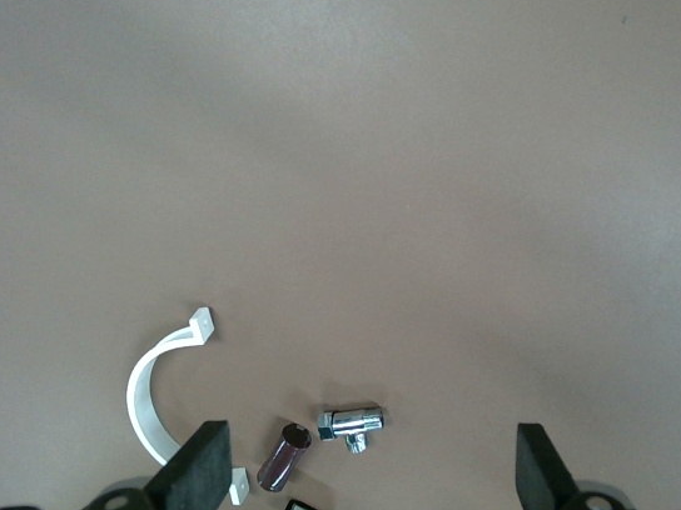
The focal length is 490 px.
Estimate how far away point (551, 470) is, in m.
0.119
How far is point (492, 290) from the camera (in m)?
0.404
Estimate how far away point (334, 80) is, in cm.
36.6
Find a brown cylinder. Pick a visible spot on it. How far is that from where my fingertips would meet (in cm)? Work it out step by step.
Where the fingertips would meet: at (372, 449), depth ≈ 16.4 cm
Brown cylinder: at (294, 441), depth ≈ 44.4 cm
Forward = object depth − fingertip depth = 44.4 − 16.4 = 28.0 cm
Right of the fingertips ≈ -8.9 cm
Down from the fingertips ≈ 9.9 cm
Total distance = √(forward² + right² + down²) = √(28.0² + (-8.9)² + 9.9²) = 31.0 cm
